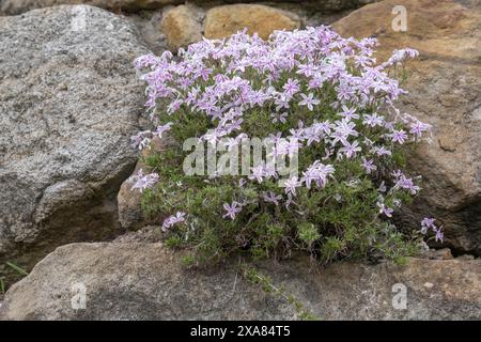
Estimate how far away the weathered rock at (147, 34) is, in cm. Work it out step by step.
Edges: (149, 11), (156, 54)
True size: about 27.8 cm
Size in pixels = sqrt((156 - 149)^2 + (54 - 11)^2) = 44 px
Focal length: about 740 px
Depth = focal length * true size / size in pixels = 740 * 27.8 / 44 = 467.5 cm
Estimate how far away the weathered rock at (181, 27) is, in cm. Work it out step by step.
Edges: (170, 7), (187, 45)
True size: about 25.5 cm
Size in pixels = sqrt((187 - 170)^2 + (45 - 7)^2) = 42 px
Depth = focal length * true size / size in pixels = 740 * 25.5 / 42 = 449.3 cm
